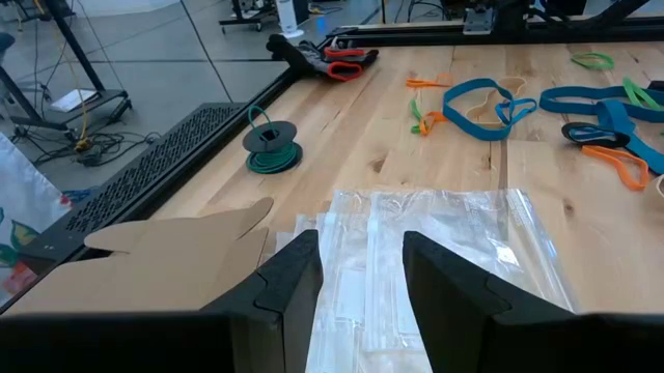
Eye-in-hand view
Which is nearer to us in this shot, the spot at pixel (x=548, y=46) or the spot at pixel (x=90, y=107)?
The spot at pixel (x=548, y=46).
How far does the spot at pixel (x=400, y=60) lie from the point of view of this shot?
63.3cm.
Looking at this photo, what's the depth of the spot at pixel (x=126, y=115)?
258.6cm.
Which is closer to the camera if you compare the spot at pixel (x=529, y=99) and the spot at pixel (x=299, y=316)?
The spot at pixel (x=299, y=316).
